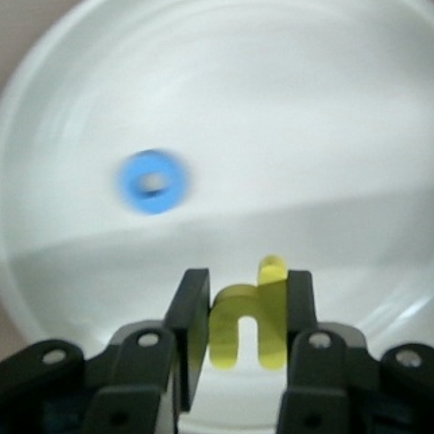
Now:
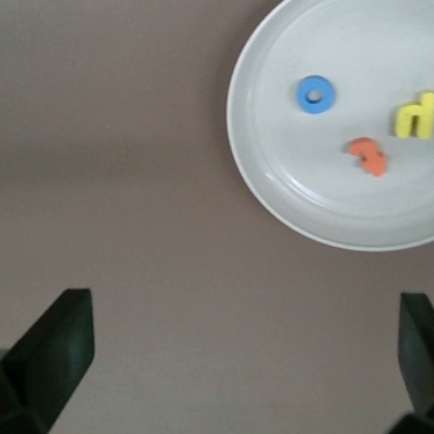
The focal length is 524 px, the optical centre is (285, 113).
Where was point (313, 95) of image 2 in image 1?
[152, 182]
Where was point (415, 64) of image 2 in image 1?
[319, 124]
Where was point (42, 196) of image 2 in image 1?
out of view
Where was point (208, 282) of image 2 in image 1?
out of view
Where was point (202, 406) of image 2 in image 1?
out of view
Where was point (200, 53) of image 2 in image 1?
out of view
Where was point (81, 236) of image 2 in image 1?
out of view
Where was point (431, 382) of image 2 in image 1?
on the gripper
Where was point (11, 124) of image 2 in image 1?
out of view
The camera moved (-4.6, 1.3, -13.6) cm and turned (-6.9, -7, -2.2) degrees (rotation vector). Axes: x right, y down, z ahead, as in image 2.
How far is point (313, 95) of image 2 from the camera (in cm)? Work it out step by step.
In image 1: (152, 182)
Lens distortion: small
Corrected for the turn = (152, 182) rotated by (6.9, 7, 2.2) degrees = (218, 114)
Disparity in x = 218 - 313 = -95 px
Pixels from centre = 218 - 285 = -67 px
Depth = (focal length × move right - pixels from centre × move ahead) / disparity = (524 × (-4.6) - (-67) × (-13.6)) / (-95) = (-2410.4 - 911.2) / (-95) = -3321.6 / (-95) = 35.0 cm
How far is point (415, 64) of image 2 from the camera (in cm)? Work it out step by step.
In image 1: (319, 124)
Lens distortion: small
Corrected for the turn = (319, 124) rotated by (6.9, 7, 2.2) degrees = (385, 63)
Disparity in x = 385 - 415 = -30 px
Pixels from centre = 385 - 285 = 100 px
Depth = (focal length × move right - pixels from centre × move ahead) / disparity = (524 × (-4.6) - 100 × (-13.6)) / (-30) = (-2410.4 - (-1360)) / (-30) = -1050.4 / (-30) = 35.0 cm
